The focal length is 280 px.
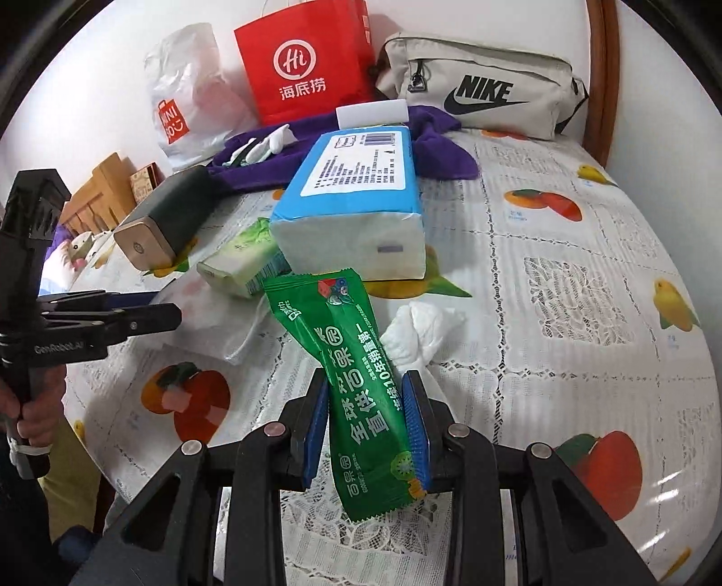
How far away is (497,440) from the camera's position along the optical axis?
111 millimetres

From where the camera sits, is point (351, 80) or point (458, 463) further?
point (351, 80)

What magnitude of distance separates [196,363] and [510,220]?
0.874 feet

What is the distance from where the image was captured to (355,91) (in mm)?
377

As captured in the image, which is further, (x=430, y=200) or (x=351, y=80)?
(x=351, y=80)

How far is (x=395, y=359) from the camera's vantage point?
127 millimetres

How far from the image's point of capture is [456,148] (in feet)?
0.831

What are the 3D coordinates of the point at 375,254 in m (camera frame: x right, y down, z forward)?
(0.005, -0.031, 0.163)

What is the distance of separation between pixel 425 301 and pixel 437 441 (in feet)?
0.342

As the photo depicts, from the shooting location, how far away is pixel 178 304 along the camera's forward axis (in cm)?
17.8

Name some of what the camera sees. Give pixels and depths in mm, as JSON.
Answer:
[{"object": "fruit-print bench", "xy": [563, 280], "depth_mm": 161}, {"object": "crumpled white tissue", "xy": [419, 333], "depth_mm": 138}, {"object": "green snack packet", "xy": [361, 387], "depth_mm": 111}, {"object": "blue tissue pack", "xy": [356, 203], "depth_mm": 144}]

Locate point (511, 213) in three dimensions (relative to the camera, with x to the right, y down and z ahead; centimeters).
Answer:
(12.7, -8.2, 21.2)

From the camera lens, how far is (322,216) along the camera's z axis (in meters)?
0.144

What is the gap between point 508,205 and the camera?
0.219 m

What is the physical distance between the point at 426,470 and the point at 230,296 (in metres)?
0.169

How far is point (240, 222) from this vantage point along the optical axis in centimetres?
26.3

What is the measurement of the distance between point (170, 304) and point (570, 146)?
1.984 ft
